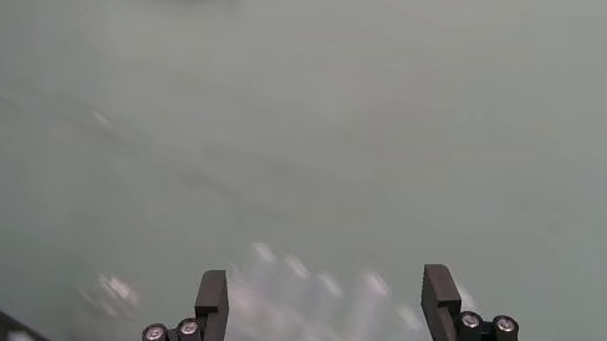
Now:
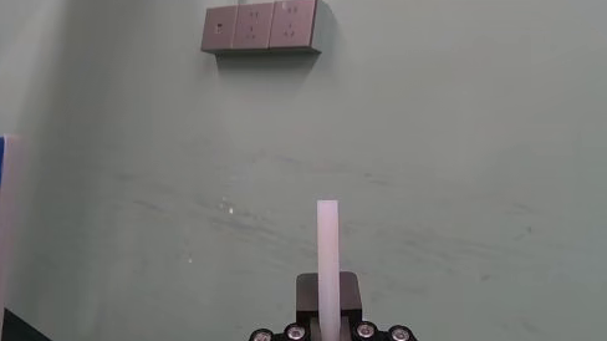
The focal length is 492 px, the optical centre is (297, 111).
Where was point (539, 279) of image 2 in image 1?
[385, 220]
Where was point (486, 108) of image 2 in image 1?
[373, 65]
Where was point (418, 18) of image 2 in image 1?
out of view
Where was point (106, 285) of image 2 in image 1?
out of view
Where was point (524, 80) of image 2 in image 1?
[410, 46]
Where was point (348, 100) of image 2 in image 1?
[246, 30]
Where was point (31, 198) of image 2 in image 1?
out of view
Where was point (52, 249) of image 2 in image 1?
out of view
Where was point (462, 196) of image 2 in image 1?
[335, 140]
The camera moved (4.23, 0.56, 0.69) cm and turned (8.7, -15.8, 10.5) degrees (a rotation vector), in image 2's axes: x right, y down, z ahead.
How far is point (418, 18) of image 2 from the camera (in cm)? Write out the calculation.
Same point in image 1: out of view, so can't triangulate
Estimated depth ~ 72.5 cm
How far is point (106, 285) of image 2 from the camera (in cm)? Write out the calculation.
Same point in image 1: out of view, so can't triangulate
Estimated depth ~ 105.7 cm
